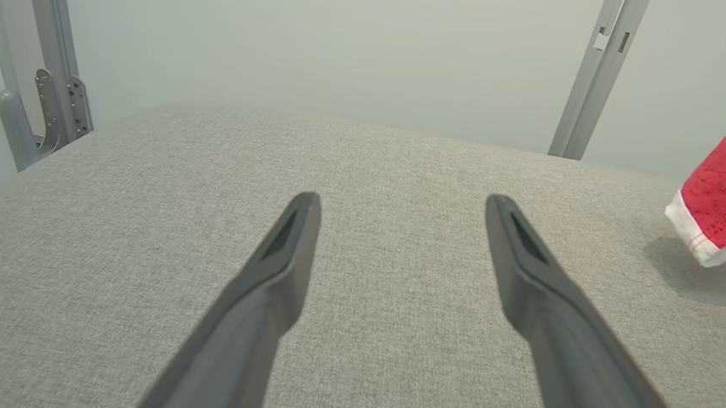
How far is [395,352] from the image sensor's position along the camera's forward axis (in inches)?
9.14

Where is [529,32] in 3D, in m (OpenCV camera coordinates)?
(0.294, -0.302, 0.703)

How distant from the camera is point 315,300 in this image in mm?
255

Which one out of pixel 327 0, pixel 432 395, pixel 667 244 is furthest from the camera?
pixel 327 0

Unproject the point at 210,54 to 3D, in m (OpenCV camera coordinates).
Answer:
(-0.290, -0.288, 0.797)

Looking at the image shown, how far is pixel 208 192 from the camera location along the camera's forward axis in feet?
1.099

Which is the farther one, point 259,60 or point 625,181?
point 259,60

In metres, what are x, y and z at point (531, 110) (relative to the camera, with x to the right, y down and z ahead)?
(0.323, -0.180, 0.774)

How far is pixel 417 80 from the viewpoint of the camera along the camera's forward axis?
0.772m

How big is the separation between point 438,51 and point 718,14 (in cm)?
48.0

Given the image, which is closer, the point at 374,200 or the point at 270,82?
the point at 374,200

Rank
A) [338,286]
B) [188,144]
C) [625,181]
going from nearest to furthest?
[338,286]
[188,144]
[625,181]

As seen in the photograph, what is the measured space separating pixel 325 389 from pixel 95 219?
204 millimetres

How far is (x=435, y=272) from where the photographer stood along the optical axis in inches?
11.16

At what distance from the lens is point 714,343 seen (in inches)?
10.09

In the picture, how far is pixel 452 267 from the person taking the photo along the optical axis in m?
0.288

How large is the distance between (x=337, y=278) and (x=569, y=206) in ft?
0.784

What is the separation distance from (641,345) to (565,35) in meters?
0.618

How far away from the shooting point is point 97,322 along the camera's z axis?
0.756ft

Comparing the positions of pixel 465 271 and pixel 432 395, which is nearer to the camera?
pixel 432 395

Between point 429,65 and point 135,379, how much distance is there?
2.246 feet

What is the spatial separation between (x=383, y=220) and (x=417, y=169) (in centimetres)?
10.0

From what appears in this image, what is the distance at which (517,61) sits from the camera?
0.730m
